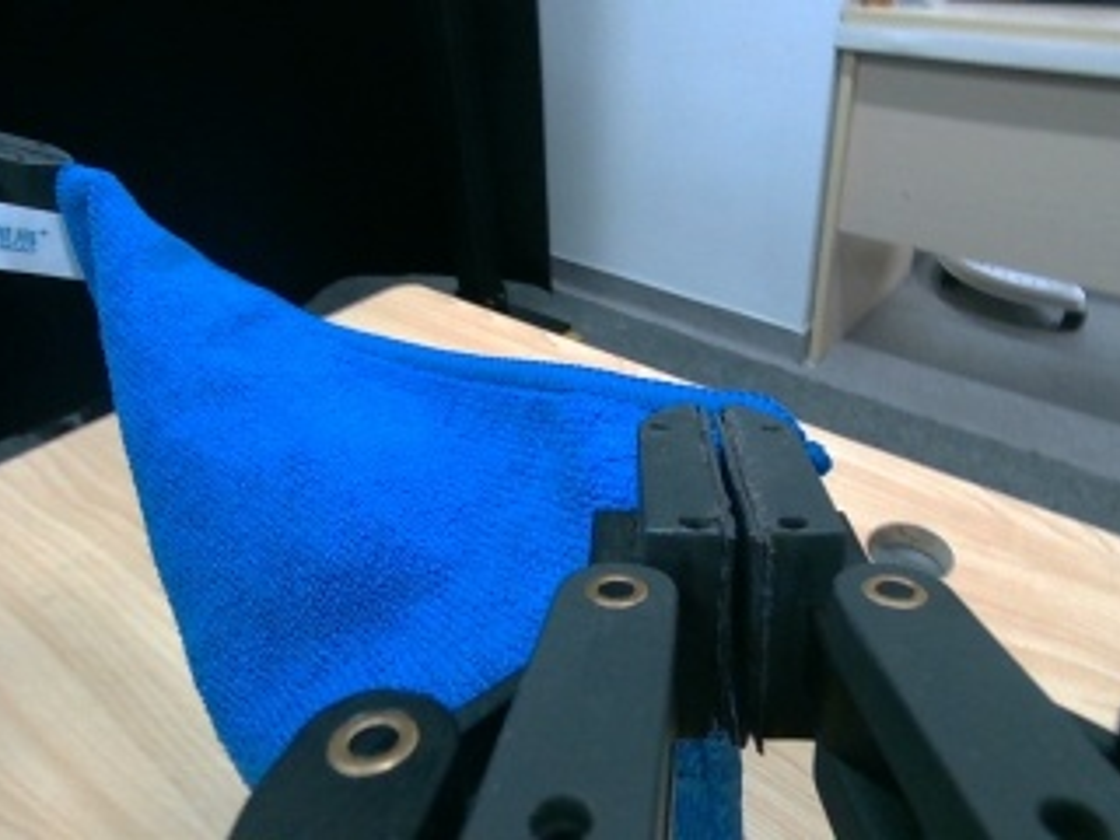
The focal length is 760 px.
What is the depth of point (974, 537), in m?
0.459
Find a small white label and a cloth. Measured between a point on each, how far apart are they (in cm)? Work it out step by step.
Small white label: at (19, 239), depth ≈ 24.1 cm
Cloth: at (355, 509), depth ≈ 15.3 cm
Offset across the image ≈ 16.0 cm
Depth offset = 24.1 - 15.3 = 8.8 cm
Distance = √(offset across the image² + depth offset²) = √(16.0² + 8.8²) = 18.3 cm
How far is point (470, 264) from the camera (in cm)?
182.6
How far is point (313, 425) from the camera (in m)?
0.171
